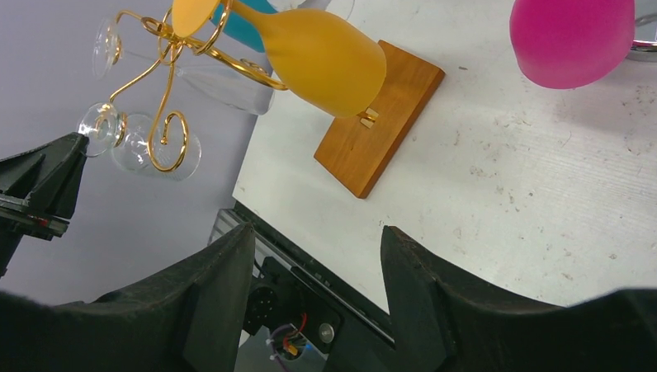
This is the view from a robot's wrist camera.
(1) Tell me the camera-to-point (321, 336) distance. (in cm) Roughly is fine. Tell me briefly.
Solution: Depth: 57 centimeters.
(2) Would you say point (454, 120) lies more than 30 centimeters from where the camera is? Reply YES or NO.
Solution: YES
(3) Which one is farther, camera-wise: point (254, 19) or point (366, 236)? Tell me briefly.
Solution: That would be point (366, 236).
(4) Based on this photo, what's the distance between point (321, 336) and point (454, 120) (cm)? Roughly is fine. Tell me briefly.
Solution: Estimated: 38 centimeters.
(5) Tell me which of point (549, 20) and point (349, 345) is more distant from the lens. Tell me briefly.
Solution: That would be point (349, 345).
